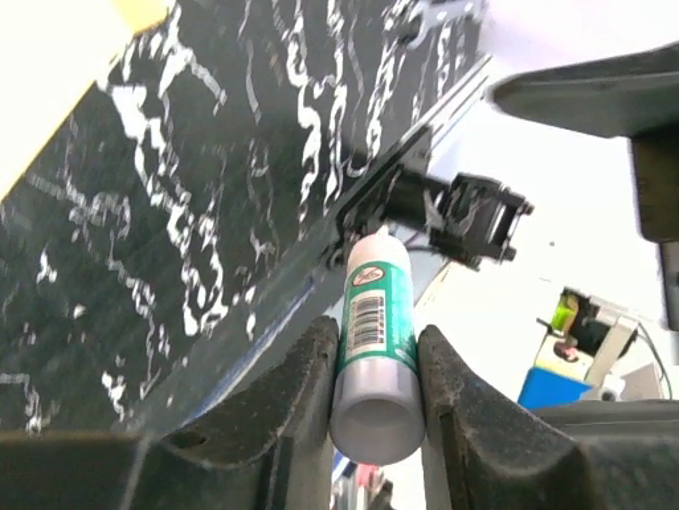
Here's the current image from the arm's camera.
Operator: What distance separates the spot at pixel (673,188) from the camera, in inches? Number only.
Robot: 7.2
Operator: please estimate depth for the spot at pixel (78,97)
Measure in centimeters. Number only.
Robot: 25.5
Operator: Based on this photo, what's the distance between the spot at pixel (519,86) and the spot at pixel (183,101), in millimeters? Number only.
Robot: 212
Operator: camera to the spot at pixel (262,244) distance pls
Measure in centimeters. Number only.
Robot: 43.8
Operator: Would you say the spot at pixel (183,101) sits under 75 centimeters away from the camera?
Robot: yes
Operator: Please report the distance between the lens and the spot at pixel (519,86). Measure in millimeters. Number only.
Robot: 148
